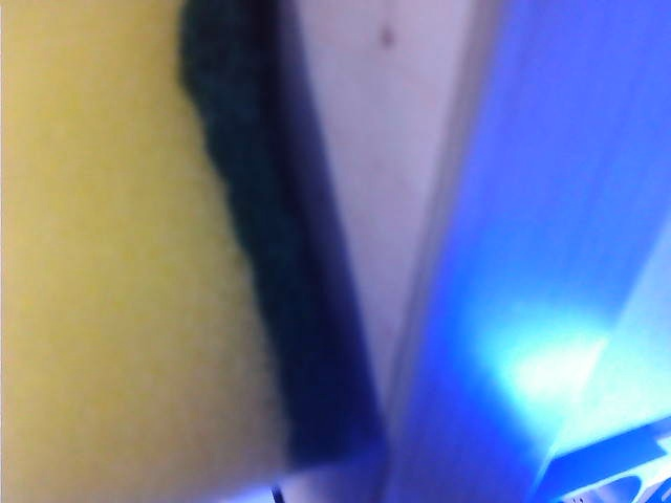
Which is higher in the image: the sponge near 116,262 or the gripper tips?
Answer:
The sponge near 116,262.
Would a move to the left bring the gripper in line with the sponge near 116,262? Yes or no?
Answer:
Yes.
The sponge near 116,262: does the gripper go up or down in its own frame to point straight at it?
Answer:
up
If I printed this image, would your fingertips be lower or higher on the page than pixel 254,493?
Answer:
Higher.
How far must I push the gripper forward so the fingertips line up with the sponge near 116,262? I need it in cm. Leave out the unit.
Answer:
1.5
